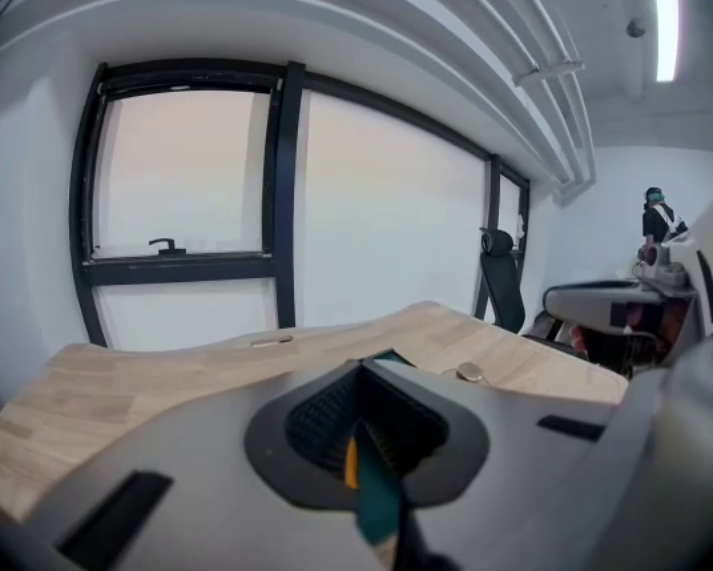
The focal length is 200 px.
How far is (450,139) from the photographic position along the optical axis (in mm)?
1040

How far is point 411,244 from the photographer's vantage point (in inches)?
44.93

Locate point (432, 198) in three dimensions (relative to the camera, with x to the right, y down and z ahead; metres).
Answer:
(0.480, -0.532, 1.134)

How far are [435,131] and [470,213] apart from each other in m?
0.67

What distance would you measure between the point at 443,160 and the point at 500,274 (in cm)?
80.3

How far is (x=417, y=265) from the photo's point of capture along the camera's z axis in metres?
1.21

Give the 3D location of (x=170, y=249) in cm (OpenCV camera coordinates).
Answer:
(-69.0, -11.7, 57.8)

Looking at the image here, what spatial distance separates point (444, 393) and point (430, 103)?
1.25m

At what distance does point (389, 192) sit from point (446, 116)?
0.60 m

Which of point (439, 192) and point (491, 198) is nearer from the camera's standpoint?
point (439, 192)

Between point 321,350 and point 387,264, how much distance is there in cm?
71.4

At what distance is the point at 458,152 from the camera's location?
115.1 centimetres

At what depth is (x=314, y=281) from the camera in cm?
91.8

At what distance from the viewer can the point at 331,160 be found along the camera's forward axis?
0.79 metres

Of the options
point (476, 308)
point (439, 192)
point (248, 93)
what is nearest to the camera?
point (248, 93)

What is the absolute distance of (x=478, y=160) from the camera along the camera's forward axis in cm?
127.6

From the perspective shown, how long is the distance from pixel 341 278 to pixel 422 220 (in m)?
0.61

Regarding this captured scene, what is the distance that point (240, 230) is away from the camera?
703mm

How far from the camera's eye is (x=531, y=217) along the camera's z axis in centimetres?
180.6

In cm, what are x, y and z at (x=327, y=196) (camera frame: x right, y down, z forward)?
(-12.8, -39.6, 83.4)

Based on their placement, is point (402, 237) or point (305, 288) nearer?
point (305, 288)

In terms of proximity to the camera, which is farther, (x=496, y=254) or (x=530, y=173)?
(x=530, y=173)

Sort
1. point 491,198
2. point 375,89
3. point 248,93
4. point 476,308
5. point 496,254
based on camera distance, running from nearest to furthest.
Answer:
point 248,93, point 375,89, point 496,254, point 491,198, point 476,308
